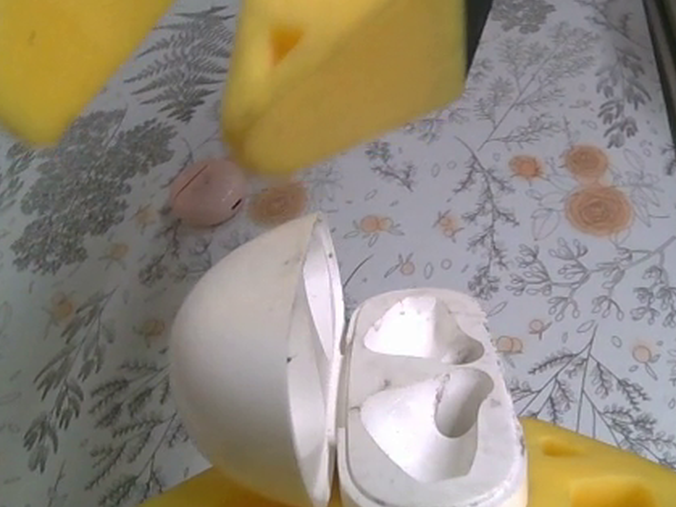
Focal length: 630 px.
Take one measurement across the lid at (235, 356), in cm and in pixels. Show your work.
Real size ≈ 1.9 cm
Edges: (172, 353), (339, 363)
Size in pixels = sqrt((339 - 172)^2 + (363 - 353)^2) = 167 px
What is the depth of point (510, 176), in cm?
40.5
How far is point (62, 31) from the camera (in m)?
0.094
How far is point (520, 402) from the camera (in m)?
0.310
